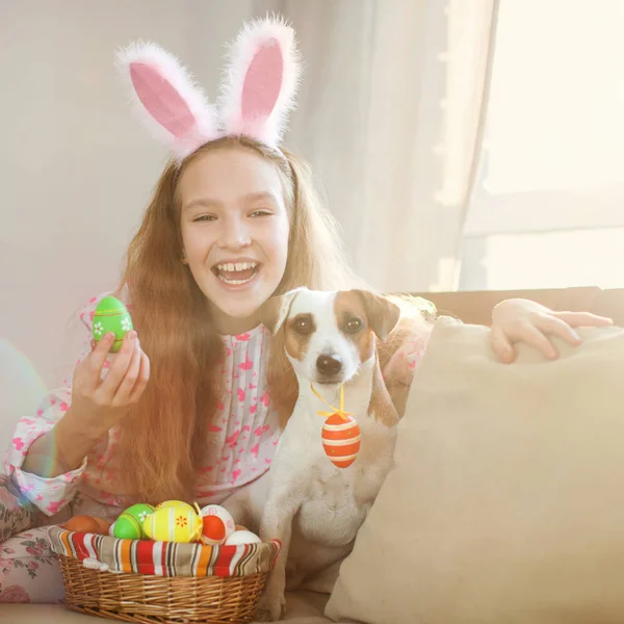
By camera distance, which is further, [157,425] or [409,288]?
[409,288]

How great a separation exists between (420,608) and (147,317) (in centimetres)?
64

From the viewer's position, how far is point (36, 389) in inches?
56.8

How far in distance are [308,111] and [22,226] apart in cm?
63

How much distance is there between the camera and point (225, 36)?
57.1 inches

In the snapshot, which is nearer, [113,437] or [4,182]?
[113,437]

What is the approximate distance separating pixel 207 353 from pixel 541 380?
0.57m

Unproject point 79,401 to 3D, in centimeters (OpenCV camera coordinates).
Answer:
(-35, 13, 102)

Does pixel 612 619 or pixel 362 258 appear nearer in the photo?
pixel 612 619

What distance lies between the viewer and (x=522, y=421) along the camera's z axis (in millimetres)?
783

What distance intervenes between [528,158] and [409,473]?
3.25ft

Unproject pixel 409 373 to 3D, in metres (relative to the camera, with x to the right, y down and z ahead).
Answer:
(0.15, 0.10, 1.06)

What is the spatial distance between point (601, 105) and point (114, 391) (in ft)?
3.86

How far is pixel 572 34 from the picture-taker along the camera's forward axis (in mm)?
1516

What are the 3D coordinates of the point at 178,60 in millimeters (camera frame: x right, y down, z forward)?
(-265, -498, 1363)

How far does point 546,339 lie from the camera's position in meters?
0.83

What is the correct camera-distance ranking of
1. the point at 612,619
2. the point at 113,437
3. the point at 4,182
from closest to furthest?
the point at 612,619, the point at 113,437, the point at 4,182

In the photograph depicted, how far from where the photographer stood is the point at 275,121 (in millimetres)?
1161

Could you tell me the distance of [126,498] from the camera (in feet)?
3.76

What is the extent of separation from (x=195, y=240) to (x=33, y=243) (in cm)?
47

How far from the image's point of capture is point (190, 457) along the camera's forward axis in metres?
1.12

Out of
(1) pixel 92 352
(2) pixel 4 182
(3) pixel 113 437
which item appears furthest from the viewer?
(2) pixel 4 182

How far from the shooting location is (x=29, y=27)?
1.40 metres
